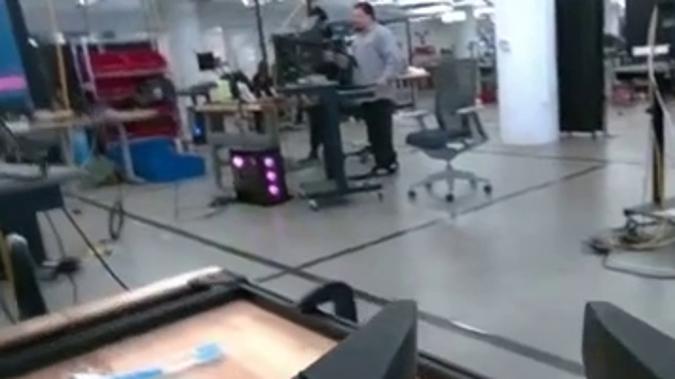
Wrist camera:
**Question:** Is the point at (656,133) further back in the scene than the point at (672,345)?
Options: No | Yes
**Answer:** Yes

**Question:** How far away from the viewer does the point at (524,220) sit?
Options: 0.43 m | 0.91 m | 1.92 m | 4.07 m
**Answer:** 4.07 m

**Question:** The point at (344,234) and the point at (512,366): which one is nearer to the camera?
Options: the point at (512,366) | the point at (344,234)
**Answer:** the point at (512,366)

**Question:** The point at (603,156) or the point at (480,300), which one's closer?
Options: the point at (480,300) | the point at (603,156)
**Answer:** the point at (480,300)

